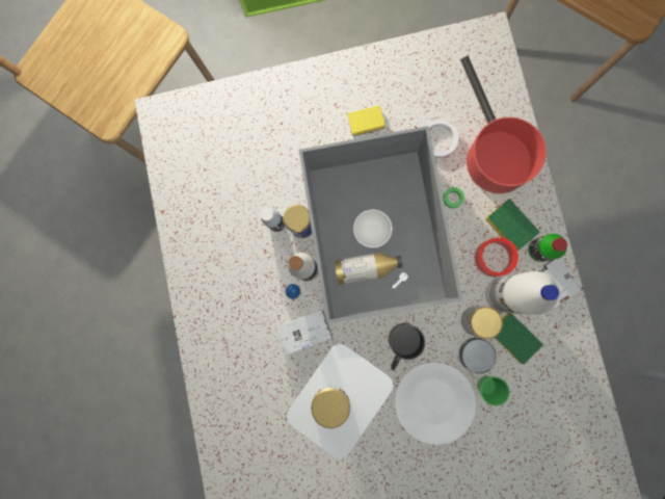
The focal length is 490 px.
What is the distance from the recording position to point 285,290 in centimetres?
122.3

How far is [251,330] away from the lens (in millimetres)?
1244

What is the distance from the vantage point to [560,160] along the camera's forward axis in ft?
6.15

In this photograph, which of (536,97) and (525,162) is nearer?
(525,162)

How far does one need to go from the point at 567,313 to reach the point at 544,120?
0.99 m

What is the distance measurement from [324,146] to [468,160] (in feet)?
1.26

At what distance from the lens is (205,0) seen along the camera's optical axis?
2031mm

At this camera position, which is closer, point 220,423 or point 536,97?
point 220,423

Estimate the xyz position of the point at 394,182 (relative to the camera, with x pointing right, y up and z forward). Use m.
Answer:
(0.160, 0.174, 1.261)

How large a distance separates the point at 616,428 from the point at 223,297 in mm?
1016

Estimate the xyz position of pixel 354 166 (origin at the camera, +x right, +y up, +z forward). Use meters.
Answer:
(0.058, 0.216, 1.271)

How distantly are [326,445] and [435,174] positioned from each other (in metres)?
0.65

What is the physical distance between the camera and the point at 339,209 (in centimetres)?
126.1

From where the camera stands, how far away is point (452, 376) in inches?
46.83

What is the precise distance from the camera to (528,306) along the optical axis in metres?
0.97

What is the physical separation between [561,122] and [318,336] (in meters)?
1.36

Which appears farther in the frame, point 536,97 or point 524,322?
point 536,97

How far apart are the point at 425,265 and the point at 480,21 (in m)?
0.67

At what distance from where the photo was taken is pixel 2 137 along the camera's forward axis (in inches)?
79.46

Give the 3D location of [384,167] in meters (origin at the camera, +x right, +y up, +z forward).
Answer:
(0.137, 0.213, 1.266)

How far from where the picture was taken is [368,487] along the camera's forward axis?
118.7 centimetres
